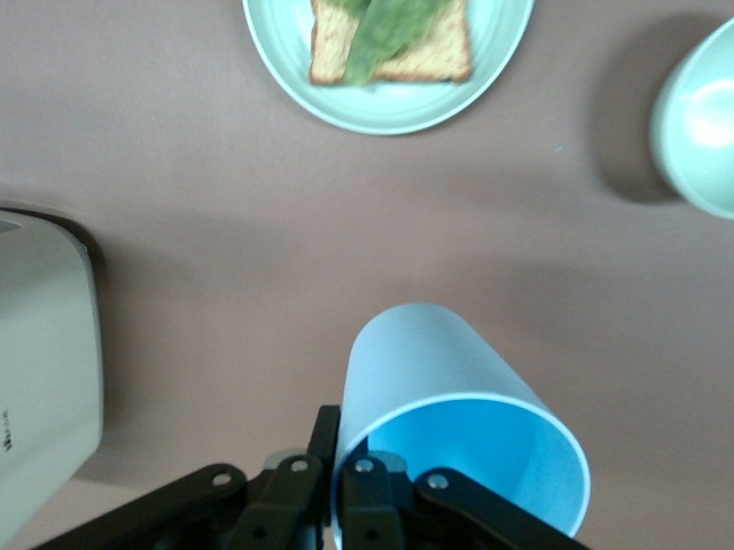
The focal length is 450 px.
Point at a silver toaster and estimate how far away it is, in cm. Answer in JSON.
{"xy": [40, 368], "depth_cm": 33.2}
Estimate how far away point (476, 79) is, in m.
0.320
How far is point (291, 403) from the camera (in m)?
0.431
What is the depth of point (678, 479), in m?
0.434
